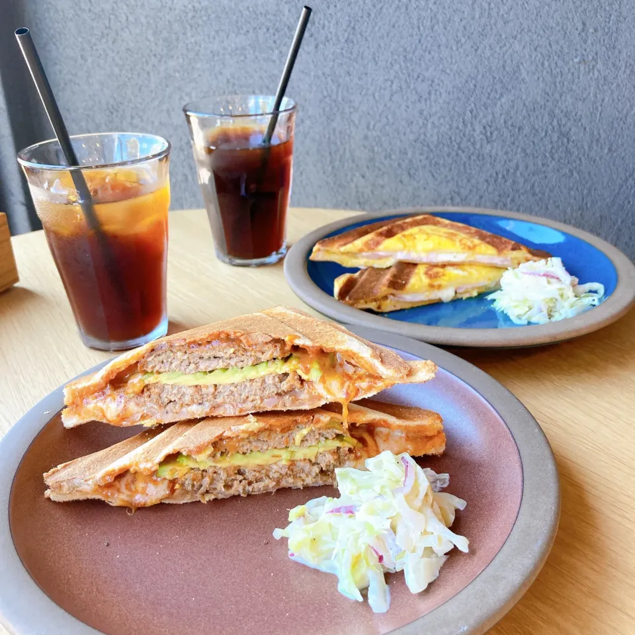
- So which is further, the shredded cabbage at <378, 528> or the black straw at <67, 149>?
- The black straw
- how far away is the pressed sandwich at <246, 456> from the camera in this shot
Use cm.
- About 43.5 centimetres
- Estimate the distance between the camera and the glass of iced tea at <117, 235>. Use cm.
- About 50.9 centimetres
- The surface at <182, 493> vs the surface at <537, 280>: is the first one nearer the camera?
- Yes
- Give the depth of the surface at <53, 533> relative to the camera. Use cm.
- About 39.4 centimetres
